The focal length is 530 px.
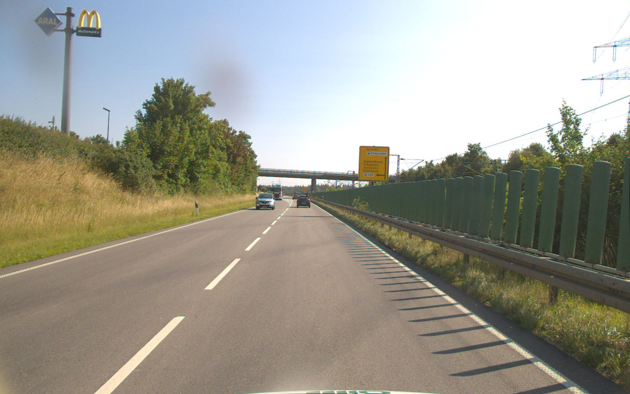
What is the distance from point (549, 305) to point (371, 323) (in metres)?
2.66

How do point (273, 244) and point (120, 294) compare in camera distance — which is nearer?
point (120, 294)

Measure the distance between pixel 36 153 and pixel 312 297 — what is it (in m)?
24.8

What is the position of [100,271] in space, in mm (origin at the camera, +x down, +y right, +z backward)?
(1414, -4208, -10144)

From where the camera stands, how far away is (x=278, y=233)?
20.4 metres

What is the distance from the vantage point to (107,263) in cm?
1128

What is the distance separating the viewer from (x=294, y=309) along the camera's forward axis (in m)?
7.14

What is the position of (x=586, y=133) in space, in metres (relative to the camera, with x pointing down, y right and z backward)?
(-1.28, 5.98, -11.88)

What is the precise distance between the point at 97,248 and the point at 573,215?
1191cm

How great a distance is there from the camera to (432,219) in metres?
14.5

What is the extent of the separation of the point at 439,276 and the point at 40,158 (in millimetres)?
24816

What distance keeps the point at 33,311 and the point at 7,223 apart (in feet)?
28.4

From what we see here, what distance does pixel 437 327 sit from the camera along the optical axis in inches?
244

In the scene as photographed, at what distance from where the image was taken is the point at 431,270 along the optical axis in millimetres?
10998

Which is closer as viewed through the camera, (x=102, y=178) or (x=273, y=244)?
(x=273, y=244)

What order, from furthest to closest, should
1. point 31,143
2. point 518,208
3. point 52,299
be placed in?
point 31,143, point 518,208, point 52,299

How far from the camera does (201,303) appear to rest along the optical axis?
286 inches

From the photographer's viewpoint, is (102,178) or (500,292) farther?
(102,178)

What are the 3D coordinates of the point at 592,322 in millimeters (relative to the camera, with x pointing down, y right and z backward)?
(1377, 3049, -5929)

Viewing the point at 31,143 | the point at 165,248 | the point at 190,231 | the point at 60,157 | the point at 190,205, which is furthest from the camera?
the point at 190,205

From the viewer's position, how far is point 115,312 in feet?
22.0

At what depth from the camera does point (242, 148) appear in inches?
3028

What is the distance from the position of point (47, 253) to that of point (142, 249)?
2.37 meters
